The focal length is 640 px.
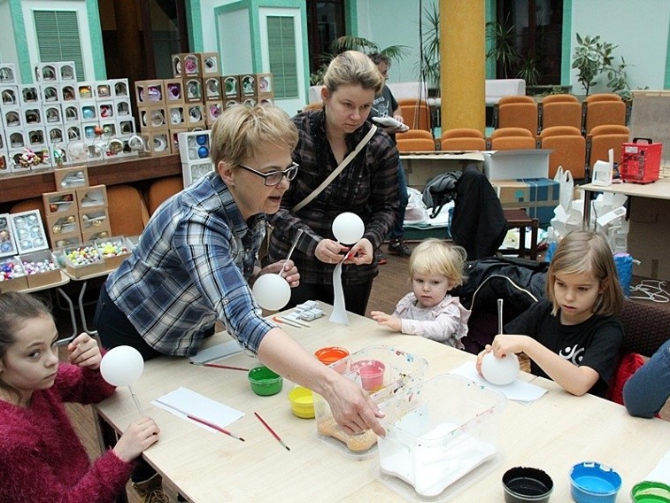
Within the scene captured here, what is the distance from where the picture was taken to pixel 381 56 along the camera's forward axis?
5306 millimetres

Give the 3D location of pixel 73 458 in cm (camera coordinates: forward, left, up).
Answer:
(156, 64, -51)

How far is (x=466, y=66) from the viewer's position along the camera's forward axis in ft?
26.5

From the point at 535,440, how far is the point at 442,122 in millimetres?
7340

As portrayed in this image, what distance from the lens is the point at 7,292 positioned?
151cm

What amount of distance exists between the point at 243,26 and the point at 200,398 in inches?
325

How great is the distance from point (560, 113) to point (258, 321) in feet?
27.0

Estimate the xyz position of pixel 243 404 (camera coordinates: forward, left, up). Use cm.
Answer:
(167, 24, -40)

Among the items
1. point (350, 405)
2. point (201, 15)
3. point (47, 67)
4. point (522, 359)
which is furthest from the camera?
point (201, 15)

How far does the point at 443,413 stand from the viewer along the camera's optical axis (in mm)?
1507

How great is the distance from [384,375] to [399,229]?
3.89 metres

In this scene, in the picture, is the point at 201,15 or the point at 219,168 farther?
the point at 201,15

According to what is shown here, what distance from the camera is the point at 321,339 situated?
6.74ft

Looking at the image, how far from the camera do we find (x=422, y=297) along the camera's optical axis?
7.61ft

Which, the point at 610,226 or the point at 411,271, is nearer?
the point at 411,271

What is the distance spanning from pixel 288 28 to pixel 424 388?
332 inches

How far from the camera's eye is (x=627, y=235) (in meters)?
5.04

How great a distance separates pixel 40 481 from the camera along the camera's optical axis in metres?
1.32

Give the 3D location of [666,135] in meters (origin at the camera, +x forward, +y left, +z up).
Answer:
(4.98, -2.59, 0.90)

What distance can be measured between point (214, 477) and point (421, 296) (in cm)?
116

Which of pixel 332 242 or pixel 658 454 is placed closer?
pixel 658 454

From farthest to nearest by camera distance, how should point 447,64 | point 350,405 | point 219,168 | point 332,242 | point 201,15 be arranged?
1. point 201,15
2. point 447,64
3. point 332,242
4. point 219,168
5. point 350,405

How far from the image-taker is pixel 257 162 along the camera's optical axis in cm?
157
